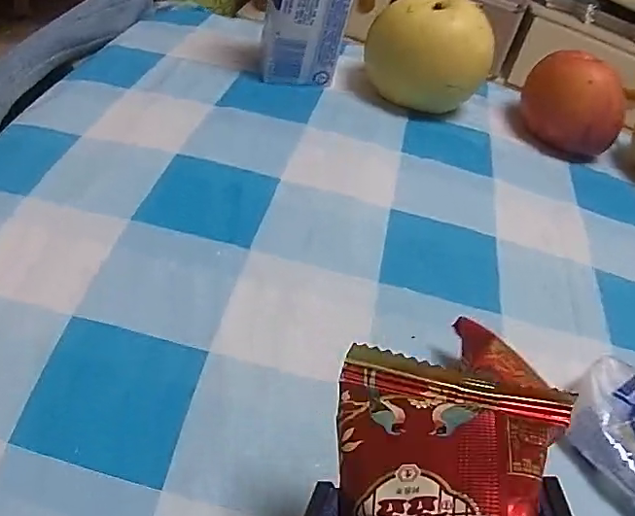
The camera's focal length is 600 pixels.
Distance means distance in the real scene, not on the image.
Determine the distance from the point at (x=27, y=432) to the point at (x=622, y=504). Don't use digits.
Twenty-one centimetres.

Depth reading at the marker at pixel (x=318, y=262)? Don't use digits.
No marker in this image.

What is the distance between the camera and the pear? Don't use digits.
Thirty-four centimetres.

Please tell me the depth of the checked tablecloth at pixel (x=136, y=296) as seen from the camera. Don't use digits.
Twenty-two centimetres.

